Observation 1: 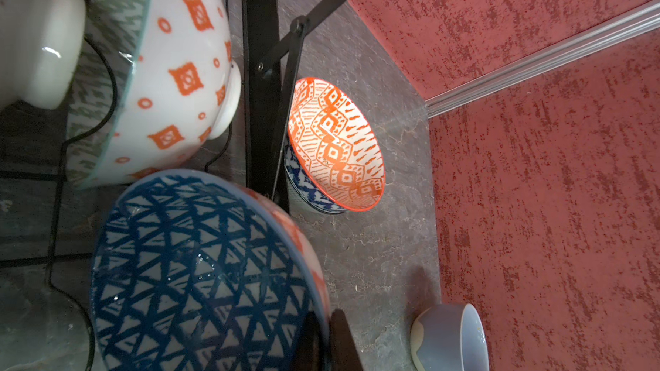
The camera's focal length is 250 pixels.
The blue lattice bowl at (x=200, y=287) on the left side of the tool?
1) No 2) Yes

2

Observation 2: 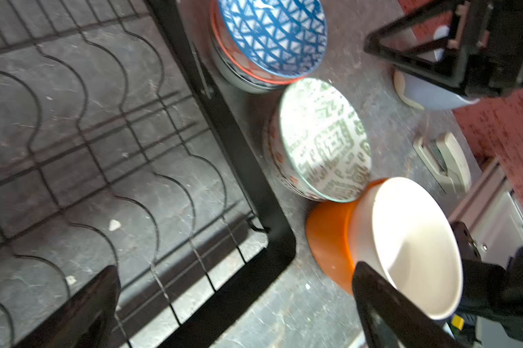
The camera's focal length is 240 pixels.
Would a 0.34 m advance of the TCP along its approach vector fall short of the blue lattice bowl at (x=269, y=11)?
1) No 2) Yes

1

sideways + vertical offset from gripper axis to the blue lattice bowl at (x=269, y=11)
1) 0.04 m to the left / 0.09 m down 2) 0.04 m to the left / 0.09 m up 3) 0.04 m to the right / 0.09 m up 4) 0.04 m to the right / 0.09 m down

3

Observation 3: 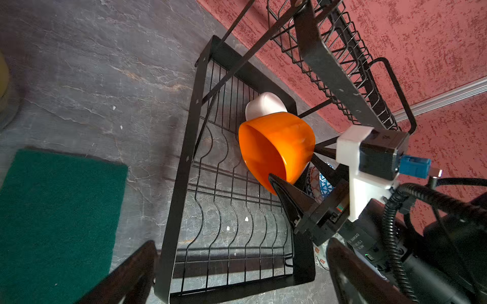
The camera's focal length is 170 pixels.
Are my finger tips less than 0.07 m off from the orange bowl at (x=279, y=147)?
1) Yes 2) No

2

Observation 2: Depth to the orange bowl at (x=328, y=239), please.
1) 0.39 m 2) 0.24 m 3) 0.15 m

2

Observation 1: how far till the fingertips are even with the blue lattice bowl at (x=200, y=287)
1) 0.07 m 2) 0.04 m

2

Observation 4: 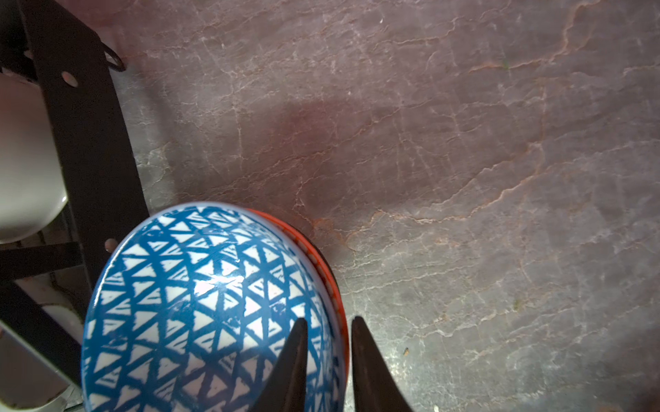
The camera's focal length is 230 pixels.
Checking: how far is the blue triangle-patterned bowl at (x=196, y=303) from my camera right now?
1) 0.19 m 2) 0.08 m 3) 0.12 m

3

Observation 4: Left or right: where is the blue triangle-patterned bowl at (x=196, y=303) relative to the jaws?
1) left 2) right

1

